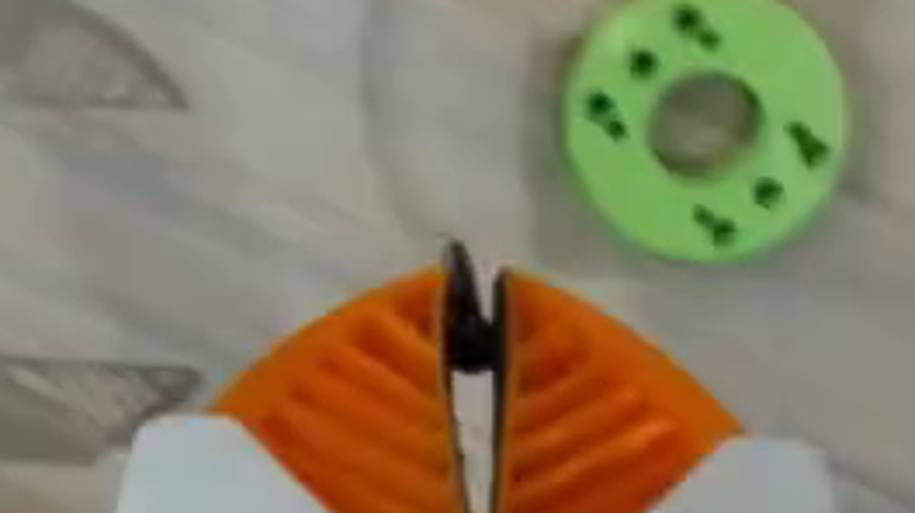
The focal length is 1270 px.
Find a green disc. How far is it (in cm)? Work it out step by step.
Location: (694, 32)
Endpoints: (563, 121), (847, 121)
Span in pixels = 847 - 563 = 284 px
Physical span: about 8.8 cm
Distance = focal length * physical span / span in pixels = 1270 * 8.8 / 284 = 39.4 cm
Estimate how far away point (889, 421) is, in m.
0.45
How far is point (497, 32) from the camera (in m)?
0.42
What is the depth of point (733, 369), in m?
0.45
